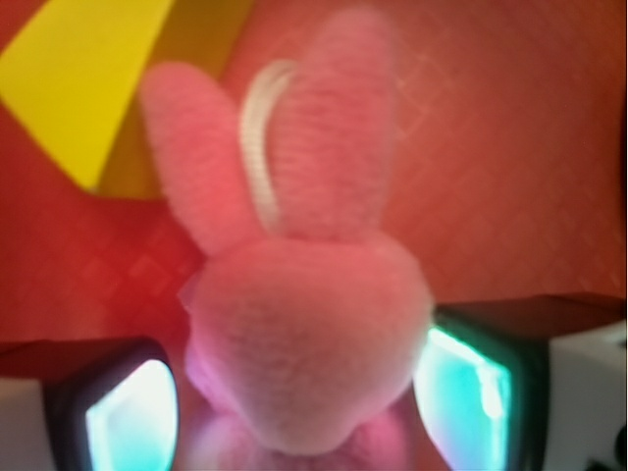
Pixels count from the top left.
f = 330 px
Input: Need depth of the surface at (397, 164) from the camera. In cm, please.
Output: 7.3cm
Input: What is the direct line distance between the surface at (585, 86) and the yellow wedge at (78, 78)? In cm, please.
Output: 10.8cm
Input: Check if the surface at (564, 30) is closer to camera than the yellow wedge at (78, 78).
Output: no
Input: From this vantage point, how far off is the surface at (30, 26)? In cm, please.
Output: 4.1cm
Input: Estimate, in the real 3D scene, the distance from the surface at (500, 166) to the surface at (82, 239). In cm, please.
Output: 9.8cm
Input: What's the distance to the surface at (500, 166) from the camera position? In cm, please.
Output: 7.4cm
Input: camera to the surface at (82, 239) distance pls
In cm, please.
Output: 7.1cm
